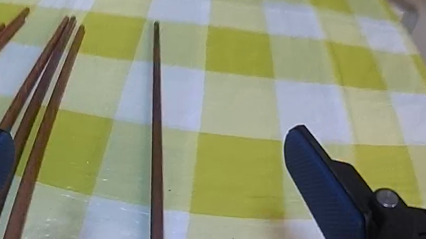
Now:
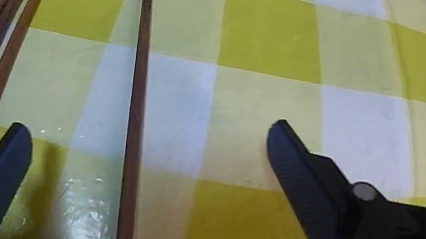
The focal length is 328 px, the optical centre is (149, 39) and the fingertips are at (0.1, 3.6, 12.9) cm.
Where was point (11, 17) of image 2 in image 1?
[64, 46]
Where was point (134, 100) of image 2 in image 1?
[155, 94]
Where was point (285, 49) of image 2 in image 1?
[249, 60]
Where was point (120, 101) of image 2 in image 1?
[145, 93]
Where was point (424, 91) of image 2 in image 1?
[356, 80]
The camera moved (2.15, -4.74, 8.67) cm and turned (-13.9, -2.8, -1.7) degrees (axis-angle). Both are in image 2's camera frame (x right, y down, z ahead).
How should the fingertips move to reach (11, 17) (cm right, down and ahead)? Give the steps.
Same point in image 1: (64, 46)
Lens distortion: too large to triangulate
Depth ~ 17.7 cm
Right of the camera ~ -8.0 cm
Down from the camera ~ -1.3 cm
Offset = (right, down, depth) - fingertips = (-8.0, -1.3, 17.7) - (0.1, 3.6, 12.9) = (-8.1, -4.9, 4.8) cm
Between the fingers? no
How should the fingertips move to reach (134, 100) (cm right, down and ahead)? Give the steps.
Same point in image 1: (155, 94)
Lens distortion: small
Without the rotation = (155, 94) rotated by (13.9, 2.8, 1.7) degrees = (171, 14)
Shift in y = 14 - 100 = -86 px
Pixels from centre = 14 - 39 = -25 px
Depth = (focal length * move down - pixels from centre * move ahead) / shift = (328 * (-4.74) - (-25) * 8.67) / (-86) = (-1554.72 - (-216.75)) / (-86) = -1337.97 / (-86) = 15.6 cm
Right of the camera = (x - centre x) * depth / focal length = (134 - 149) * 15.6 / 328 = -0.7 cm
Down from the camera = (y - centre y) * depth / focal length = (100 - 39) * 15.6 / 328 = 2.9 cm
Offset = (right, down, depth) - fingertips = (-0.7, 2.9, 15.6) - (0.1, 3.6, 12.9) = (-0.8, -0.7, 2.7) cm
Between the fingers? no
